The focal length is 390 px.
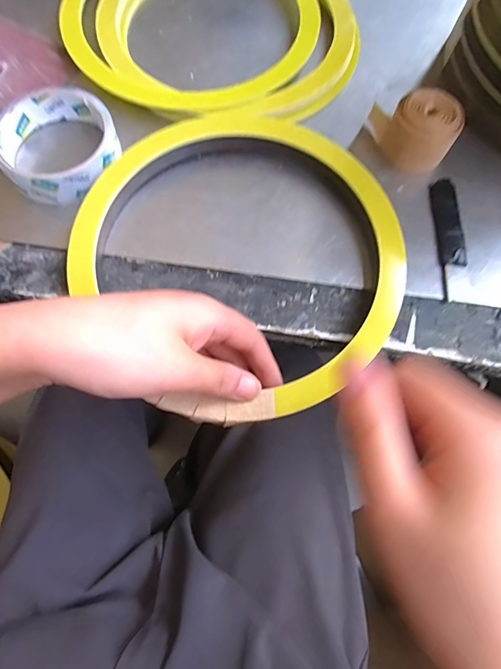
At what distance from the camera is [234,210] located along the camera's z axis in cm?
29.4

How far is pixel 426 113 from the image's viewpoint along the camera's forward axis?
0.29m

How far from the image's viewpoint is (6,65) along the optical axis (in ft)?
1.10

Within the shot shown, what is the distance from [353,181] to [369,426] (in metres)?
0.20

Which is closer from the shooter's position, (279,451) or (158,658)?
(158,658)

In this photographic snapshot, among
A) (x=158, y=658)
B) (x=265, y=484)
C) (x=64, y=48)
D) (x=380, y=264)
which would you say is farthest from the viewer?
(x=265, y=484)

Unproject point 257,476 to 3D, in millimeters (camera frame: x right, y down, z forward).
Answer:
(8, 157, 430)

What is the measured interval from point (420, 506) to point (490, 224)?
0.815ft

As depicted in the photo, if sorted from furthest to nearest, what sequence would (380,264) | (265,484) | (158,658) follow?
(265,484), (158,658), (380,264)

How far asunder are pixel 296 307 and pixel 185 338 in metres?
0.10

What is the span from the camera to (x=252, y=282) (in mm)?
280

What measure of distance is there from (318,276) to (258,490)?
25.6 centimetres

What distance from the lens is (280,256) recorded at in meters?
0.29

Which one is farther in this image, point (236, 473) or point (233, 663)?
point (236, 473)

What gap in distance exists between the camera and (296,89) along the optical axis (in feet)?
1.08

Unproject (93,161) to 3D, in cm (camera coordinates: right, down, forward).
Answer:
(-11.2, -12.4, 27.9)

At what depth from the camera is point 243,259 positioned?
0.927ft

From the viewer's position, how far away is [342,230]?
295 millimetres

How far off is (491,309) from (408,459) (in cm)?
18.4

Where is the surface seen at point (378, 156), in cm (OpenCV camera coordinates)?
(10.6, -14.8, 32.4)

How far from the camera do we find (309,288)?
0.28m

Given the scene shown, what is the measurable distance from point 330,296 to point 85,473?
31.3 centimetres

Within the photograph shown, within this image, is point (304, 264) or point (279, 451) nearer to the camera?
point (304, 264)
